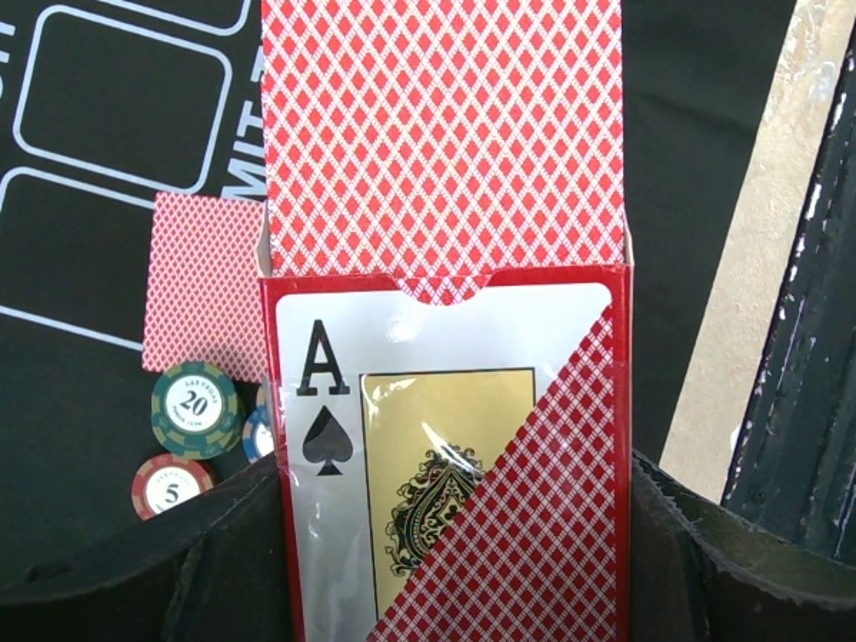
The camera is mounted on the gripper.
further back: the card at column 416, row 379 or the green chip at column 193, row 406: The green chip.
